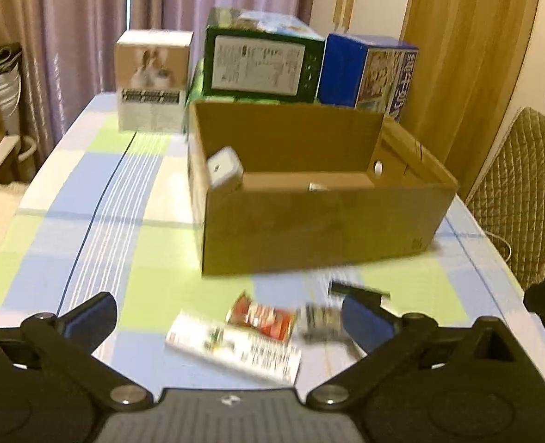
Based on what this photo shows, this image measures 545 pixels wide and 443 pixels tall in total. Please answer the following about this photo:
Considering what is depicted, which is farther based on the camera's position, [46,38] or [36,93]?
[36,93]

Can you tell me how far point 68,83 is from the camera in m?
1.373

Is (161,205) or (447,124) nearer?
(161,205)

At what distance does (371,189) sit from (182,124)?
1.344ft

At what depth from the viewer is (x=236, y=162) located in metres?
0.502

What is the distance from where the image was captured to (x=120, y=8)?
1.188m

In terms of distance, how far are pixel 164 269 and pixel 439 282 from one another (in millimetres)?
383

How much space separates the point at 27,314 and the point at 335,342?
0.343 meters

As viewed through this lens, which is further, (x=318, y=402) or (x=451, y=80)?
(x=451, y=80)

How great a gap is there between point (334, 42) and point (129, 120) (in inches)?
16.80

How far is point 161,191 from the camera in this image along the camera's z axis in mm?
505

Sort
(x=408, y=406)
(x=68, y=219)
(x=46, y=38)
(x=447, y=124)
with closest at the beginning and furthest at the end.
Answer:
(x=408, y=406) < (x=68, y=219) < (x=447, y=124) < (x=46, y=38)

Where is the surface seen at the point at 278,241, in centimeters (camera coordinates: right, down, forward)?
(0.7, 2.2, 38.5)

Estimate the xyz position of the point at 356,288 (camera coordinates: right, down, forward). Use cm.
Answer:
(10.6, 8.3, 41.8)

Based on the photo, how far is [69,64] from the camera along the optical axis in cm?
132.0

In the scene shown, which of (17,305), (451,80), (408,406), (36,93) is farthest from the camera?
(36,93)

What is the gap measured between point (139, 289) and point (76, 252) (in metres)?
0.104

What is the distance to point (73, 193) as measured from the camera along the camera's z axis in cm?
46.2

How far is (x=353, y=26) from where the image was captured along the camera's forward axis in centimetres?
100.4

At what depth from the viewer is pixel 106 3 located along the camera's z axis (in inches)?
46.24

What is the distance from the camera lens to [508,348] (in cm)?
7.3

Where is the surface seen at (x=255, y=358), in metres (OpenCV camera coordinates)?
(-0.013, 0.127, 0.303)

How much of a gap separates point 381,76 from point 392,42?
108mm
